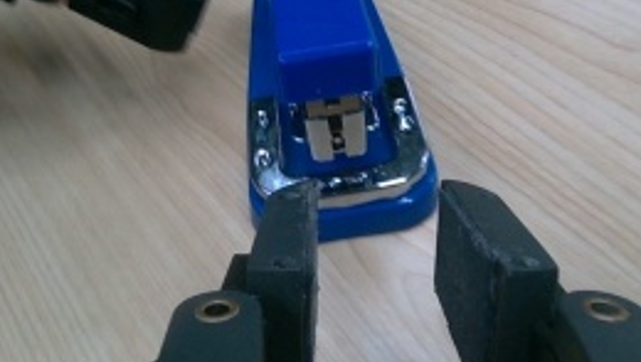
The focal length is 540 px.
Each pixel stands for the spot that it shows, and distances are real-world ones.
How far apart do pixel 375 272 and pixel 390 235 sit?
13mm

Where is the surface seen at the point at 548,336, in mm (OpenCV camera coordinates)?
(31, 21, 70)

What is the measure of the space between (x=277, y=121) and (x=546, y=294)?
0.117 metres

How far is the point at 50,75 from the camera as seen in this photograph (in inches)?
9.09

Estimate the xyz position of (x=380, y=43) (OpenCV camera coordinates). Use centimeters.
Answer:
(2.2, -5.0, 19.7)

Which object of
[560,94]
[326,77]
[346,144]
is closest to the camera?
[326,77]

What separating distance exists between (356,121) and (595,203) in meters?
0.078

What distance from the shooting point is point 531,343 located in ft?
0.238

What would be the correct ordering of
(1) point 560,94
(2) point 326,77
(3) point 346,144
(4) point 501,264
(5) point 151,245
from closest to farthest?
(4) point 501,264
(2) point 326,77
(3) point 346,144
(5) point 151,245
(1) point 560,94

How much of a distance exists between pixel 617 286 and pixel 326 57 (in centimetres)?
9.7

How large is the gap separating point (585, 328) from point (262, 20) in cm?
18.4

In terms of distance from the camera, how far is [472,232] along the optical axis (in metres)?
0.080

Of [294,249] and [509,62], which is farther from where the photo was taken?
[509,62]

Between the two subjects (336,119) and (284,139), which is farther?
(284,139)

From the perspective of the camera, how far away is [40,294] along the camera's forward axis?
0.525ft

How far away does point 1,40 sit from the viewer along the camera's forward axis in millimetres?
254

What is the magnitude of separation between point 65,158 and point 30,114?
0.034m

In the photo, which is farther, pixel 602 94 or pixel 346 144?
pixel 602 94

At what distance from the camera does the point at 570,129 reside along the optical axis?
6.96 inches

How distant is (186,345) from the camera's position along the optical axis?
0.062 m

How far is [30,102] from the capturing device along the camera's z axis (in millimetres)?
220

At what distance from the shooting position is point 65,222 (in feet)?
0.582

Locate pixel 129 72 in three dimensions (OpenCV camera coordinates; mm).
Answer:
(-79, -45, 225)
